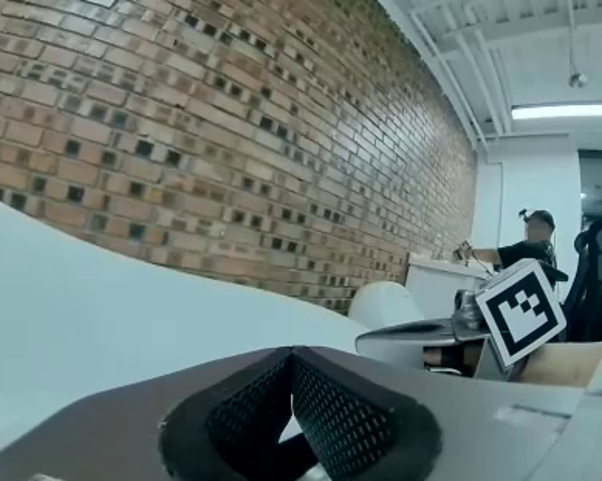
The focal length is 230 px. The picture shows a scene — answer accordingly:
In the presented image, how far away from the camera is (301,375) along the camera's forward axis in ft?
0.317

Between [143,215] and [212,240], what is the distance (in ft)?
0.751

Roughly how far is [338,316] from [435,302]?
1.042 m

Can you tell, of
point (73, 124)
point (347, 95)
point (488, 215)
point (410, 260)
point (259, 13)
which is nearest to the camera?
point (73, 124)

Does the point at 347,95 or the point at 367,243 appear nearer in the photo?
the point at 347,95

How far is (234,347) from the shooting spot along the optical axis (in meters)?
0.728

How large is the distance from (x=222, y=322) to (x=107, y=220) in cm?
45.8

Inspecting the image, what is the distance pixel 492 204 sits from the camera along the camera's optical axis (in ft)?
8.758

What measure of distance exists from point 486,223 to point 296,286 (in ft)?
10.000

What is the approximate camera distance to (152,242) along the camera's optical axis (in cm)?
60.6

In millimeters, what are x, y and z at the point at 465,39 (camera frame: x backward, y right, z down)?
(-1354, 1419, -1631)

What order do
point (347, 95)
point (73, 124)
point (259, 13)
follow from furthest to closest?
point (347, 95) > point (259, 13) > point (73, 124)

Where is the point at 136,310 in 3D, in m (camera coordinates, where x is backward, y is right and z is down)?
(-0.546, -0.444, 0.199)

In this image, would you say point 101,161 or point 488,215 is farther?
point 488,215

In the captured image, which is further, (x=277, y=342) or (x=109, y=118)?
(x=277, y=342)

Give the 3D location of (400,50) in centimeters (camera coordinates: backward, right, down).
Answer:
(-132.1, 73.9, -133.8)

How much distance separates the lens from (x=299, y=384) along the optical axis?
9.8 cm

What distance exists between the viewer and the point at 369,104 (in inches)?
44.71

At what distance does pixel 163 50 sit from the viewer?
1.672ft

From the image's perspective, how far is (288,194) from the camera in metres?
0.885

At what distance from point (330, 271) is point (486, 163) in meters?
3.212

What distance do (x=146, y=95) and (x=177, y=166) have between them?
235 mm

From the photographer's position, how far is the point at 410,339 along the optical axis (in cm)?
20.8
